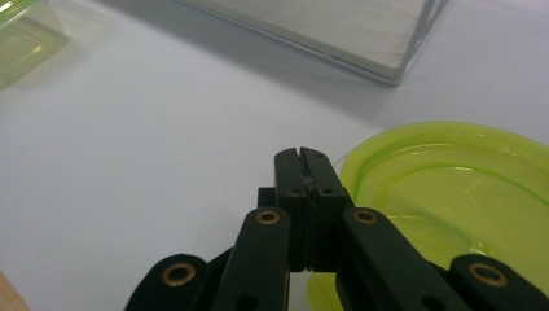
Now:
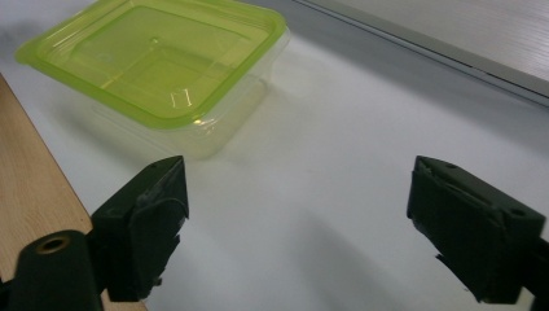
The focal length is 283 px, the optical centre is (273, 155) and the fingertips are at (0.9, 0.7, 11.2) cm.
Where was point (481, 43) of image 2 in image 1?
[328, 32]
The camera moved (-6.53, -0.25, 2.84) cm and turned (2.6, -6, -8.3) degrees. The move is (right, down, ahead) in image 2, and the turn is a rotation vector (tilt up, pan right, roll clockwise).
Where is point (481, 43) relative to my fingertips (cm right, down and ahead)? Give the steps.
In image 1: (328, 32)
Lens distortion: small
Without the rotation = (328, 32) rotated by (-2.6, 6, 8.3) degrees = (375, 55)
Shift in x = 375 − 481 = -106 px
Pixels from centre = 375 − 273 = 102 px
Depth = (focal length × move right − pixels from centre × move ahead) ÷ shift = (283 × (-6.53) − 102 × 2.84) ÷ (-106) = (-1847.99 − 289.68) ÷ (-106) = -2137.67 ÷ (-106) = 20.2 cm
Right of the camera ≈ 15.0 cm
Down from the camera ≈ -8.1 cm
Offset = (right, down, depth) − fingertips = (15.0, -8.1, 20.2) − (0.9, 0.7, 11.2) = (14.1, -8.8, 9.0) cm
Between the fingers? no
